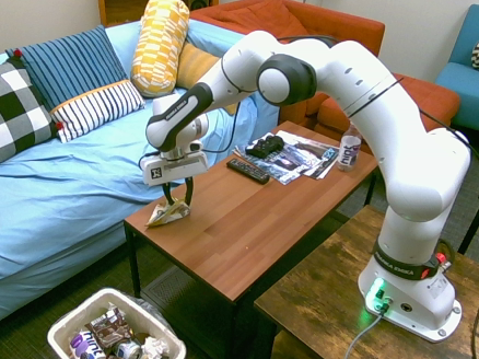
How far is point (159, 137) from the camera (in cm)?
109.9
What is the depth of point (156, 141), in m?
1.108
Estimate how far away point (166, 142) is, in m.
1.098
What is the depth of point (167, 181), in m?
1.289
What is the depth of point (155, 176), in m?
1.269
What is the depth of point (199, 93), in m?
0.999
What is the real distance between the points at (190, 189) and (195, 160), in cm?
9.5
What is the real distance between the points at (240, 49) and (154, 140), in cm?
32.5
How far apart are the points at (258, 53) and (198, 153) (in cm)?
44.7
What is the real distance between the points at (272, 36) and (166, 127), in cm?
33.9
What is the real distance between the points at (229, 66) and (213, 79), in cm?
4.9
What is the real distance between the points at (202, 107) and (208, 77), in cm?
7.1
